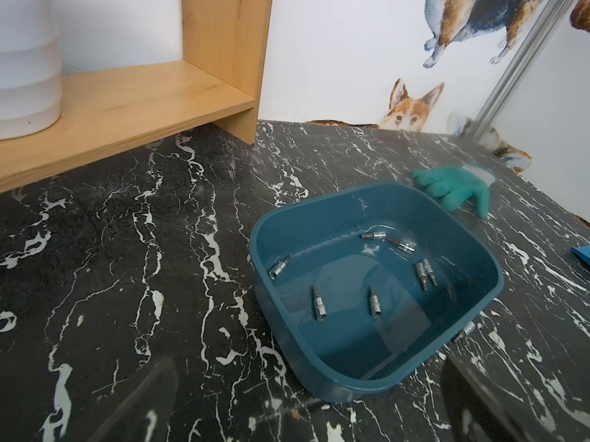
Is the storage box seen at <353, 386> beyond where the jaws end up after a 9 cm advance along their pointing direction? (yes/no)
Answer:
No.
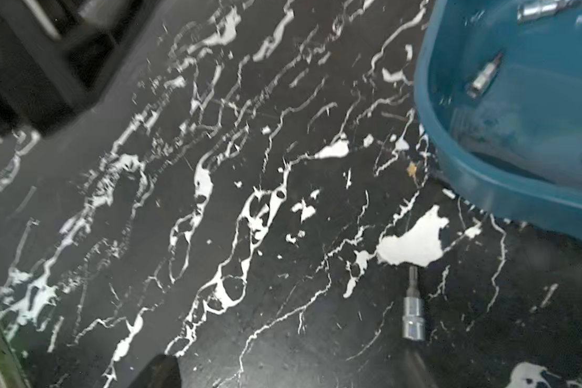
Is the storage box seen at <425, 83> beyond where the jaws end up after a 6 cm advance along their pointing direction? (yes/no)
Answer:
Yes.
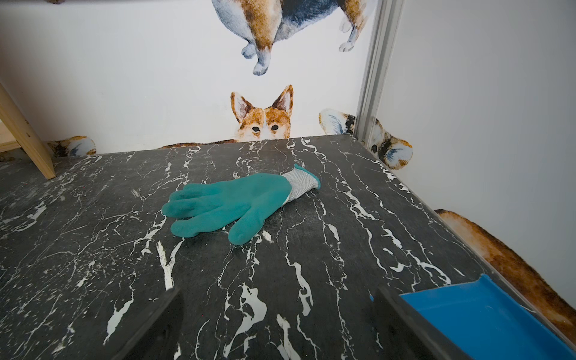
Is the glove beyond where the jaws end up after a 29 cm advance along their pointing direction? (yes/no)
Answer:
No.
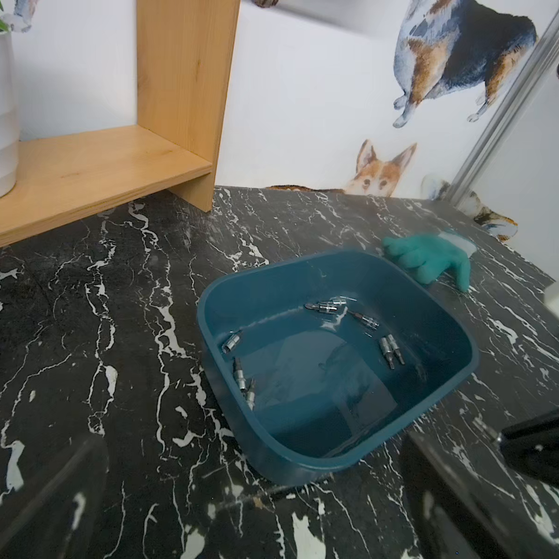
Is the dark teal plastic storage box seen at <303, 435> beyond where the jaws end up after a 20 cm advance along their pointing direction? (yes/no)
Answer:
No.
